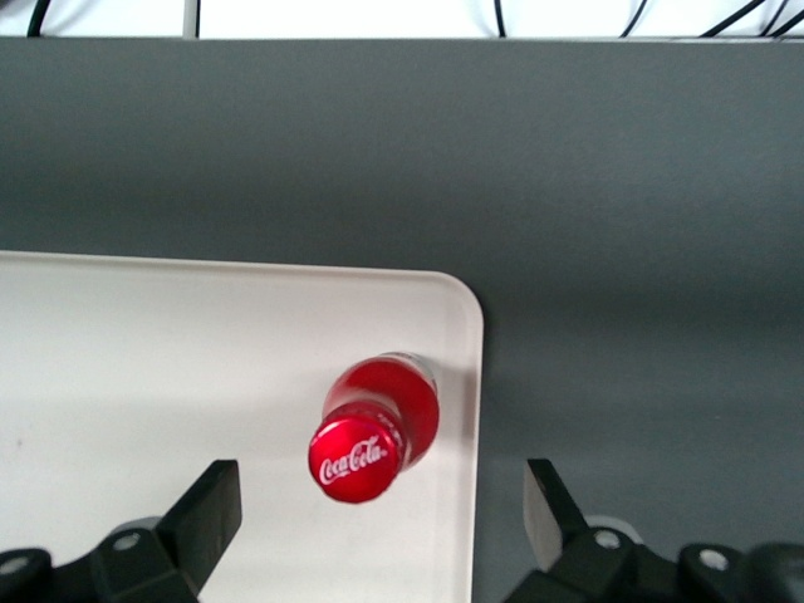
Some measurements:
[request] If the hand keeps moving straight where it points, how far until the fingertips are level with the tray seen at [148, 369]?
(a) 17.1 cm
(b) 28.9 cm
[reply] (a) 17.1 cm
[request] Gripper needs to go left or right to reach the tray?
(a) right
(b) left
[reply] (b) left
